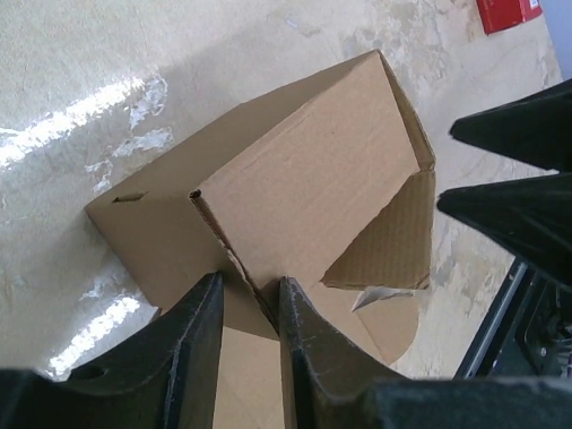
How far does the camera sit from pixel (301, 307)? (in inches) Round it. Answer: about 4 in
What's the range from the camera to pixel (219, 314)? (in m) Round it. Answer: about 0.15 m
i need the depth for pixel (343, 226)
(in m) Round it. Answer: about 0.17 m
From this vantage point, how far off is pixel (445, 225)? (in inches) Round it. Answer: about 16 in
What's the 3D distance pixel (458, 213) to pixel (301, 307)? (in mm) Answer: about 157 mm
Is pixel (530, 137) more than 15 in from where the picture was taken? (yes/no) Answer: no
